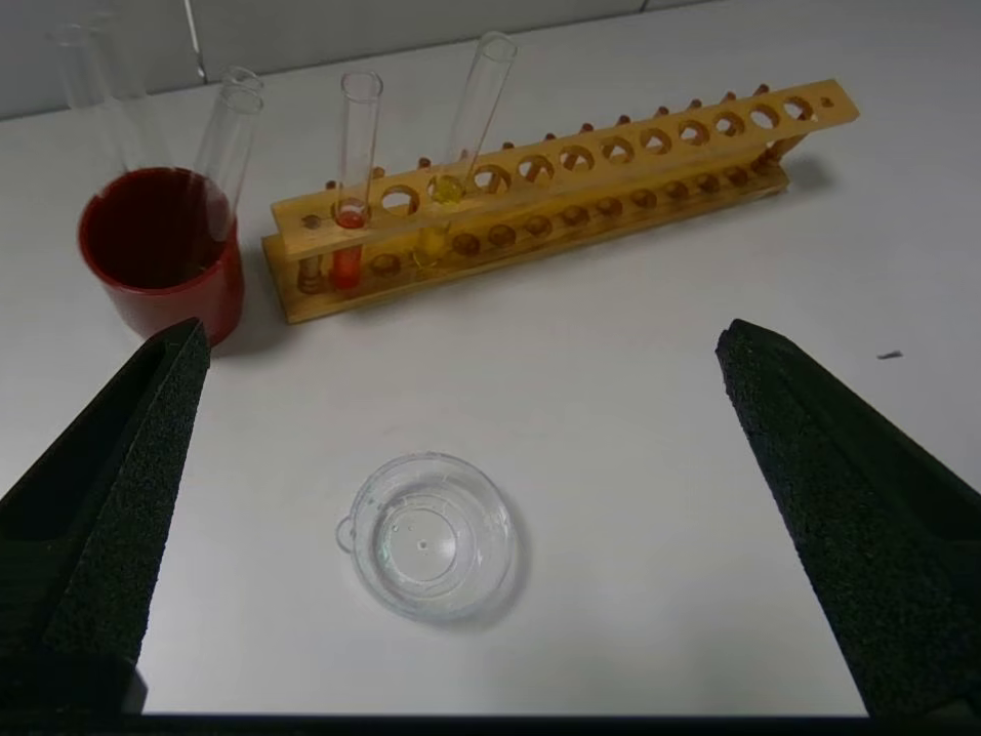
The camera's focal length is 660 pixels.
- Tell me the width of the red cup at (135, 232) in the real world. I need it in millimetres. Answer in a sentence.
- The red cup at (135, 232) measures 68mm across.
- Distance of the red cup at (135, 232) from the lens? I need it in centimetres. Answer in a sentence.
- The distance between the lens and the red cup at (135, 232) is 38.3cm.
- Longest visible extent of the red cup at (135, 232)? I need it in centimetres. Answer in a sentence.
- From one end to the other, the red cup at (135, 232) is roughly 10.7cm.
